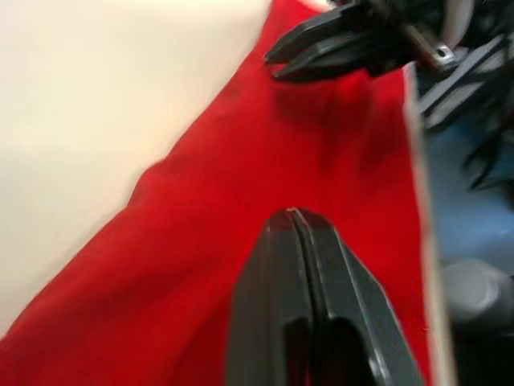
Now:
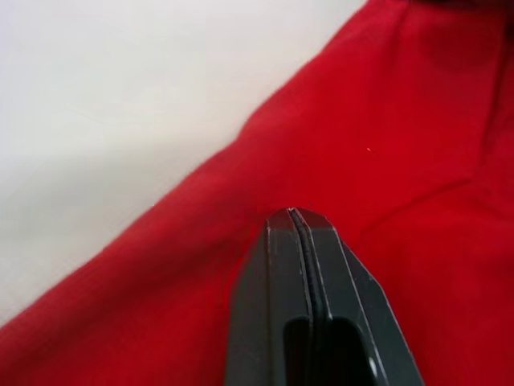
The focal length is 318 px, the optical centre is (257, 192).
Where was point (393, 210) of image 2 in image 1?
hidden
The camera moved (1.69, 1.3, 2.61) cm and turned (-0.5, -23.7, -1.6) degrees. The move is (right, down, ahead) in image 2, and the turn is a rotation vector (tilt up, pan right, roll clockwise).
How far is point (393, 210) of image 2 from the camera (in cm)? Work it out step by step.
Match in image 1: hidden, so can't triangulate
Depth ≈ 10.5 cm
